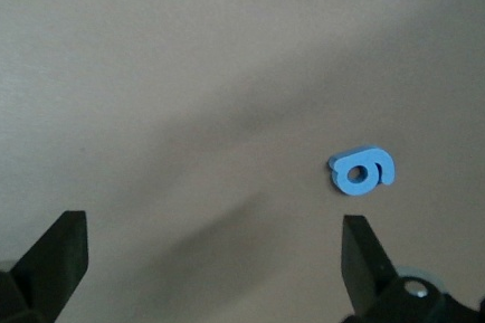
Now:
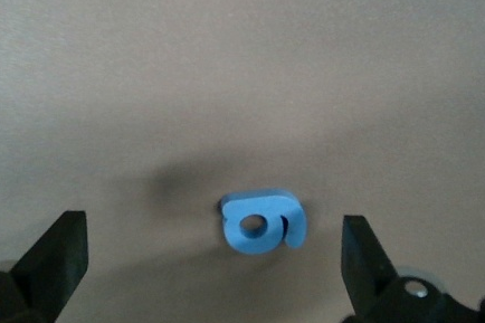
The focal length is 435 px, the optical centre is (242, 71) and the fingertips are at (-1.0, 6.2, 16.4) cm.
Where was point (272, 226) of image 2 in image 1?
[370, 172]
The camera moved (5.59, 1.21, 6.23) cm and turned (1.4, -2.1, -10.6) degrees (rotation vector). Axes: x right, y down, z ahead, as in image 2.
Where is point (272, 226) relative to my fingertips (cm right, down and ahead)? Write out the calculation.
In image 1: (370, 172)
Lens distortion: small
Without the rotation = (370, 172) rotated by (-1.4, 2.1, 10.6) degrees = (366, 208)
Disparity in x = 366 - 272 = 94 px
Pixels from centre = 366 - 242 = 124 px
Depth = (focal length · move right - pixels from centre · move ahead) / disparity = (435 · 5.59 - 124 · 6.23) / 94 = (2431.65 - 772.52) / 94 = 1659.13 / 94 = 17.7 cm
Right of the camera = (x - centre x) · depth / focal length = (272 - 242) · 17.7 / 435 = 1.2 cm
Down from the camera = (y - centre y) · depth / focal length = (226 - 71) · 17.7 / 435 = 6.3 cm
Offset = (right, down, depth) - fingertips = (1.2, 6.3, 17.7) - (-1.0, 6.2, 16.4) = (2.2, 0.1, 1.3) cm
Would the fingertips close on that exact spot? maybe
